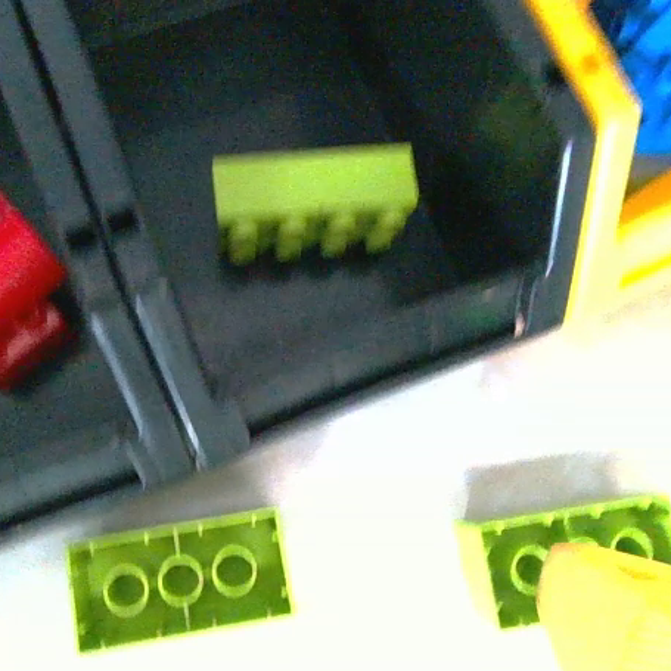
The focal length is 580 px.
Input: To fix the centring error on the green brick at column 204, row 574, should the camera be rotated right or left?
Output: Left
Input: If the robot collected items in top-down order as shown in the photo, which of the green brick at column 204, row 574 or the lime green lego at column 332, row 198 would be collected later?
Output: The green brick
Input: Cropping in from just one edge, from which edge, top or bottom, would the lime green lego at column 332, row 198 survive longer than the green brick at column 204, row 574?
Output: Bottom
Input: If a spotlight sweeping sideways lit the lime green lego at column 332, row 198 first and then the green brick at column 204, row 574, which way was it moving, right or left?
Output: Left
